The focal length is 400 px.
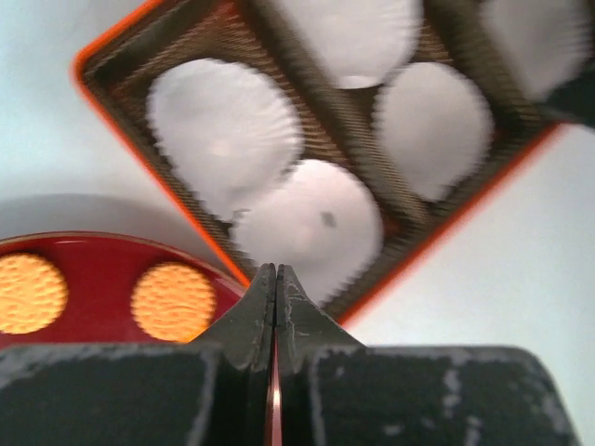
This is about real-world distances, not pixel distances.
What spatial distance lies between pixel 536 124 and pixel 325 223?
0.162 meters

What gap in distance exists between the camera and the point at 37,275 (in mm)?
229

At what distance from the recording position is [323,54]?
0.835 feet

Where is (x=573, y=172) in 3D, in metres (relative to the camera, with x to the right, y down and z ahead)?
(0.224, -0.041, 0.331)

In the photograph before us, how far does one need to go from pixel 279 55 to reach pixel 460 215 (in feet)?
0.554

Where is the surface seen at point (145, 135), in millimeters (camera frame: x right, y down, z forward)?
(-94, -54, 242)

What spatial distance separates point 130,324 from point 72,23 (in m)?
0.187

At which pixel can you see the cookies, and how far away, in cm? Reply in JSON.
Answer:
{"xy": [19, 293], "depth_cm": 22.7}

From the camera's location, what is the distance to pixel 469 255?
1.031 ft

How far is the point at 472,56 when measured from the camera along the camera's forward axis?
0.280 meters

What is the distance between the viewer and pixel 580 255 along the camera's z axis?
34.1 cm

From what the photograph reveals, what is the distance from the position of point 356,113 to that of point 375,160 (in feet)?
0.111

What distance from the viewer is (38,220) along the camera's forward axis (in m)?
0.236

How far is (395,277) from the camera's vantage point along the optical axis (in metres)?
0.284

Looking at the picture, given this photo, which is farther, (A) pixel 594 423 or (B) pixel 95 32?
(A) pixel 594 423

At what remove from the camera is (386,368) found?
0.033 meters

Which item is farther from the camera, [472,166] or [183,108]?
[472,166]

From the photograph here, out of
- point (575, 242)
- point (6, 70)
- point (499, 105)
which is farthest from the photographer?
point (575, 242)
